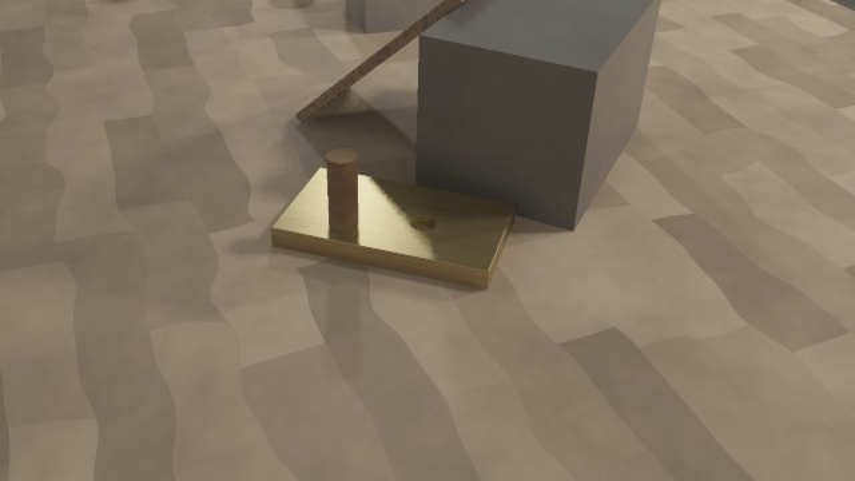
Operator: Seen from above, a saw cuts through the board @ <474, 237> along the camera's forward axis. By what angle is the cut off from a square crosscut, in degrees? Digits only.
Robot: 17
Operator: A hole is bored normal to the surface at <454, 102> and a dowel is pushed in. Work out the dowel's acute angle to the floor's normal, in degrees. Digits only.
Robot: 90
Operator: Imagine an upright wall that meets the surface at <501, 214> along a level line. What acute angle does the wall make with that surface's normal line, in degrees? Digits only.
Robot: 1
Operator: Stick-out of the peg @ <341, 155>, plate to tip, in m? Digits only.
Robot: 0.04
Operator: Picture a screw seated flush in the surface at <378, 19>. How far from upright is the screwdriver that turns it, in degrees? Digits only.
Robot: 90
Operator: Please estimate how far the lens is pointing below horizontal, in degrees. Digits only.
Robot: 35
